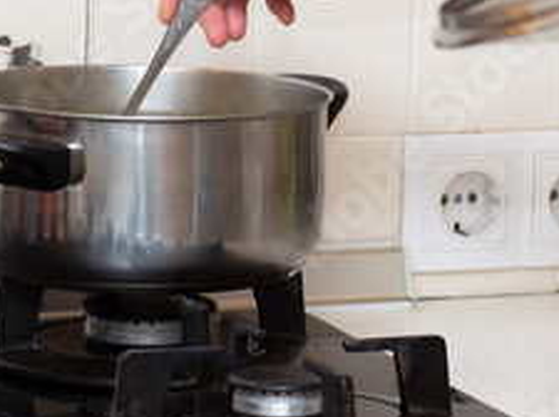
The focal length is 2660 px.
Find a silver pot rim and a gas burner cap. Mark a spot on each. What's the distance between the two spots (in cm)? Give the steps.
Silver pot rim: pixel (130, 70), depth ≈ 180.7 cm
Gas burner cap: pixel (132, 321), depth ≈ 176.5 cm
Difference across the image ≈ 16.8 cm
Depth difference = 180.7 - 176.5 = 4.2 cm
Distance = √(difference across the image² + depth difference²) = √(16.8² + 4.2²) = 17.3 cm
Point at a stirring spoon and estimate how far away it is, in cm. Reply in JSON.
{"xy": [182, 21], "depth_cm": 162.7}
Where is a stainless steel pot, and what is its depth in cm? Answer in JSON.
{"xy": [137, 177], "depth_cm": 164.7}
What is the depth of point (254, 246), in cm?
170.0
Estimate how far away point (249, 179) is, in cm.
168.1
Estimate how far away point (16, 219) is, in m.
1.684
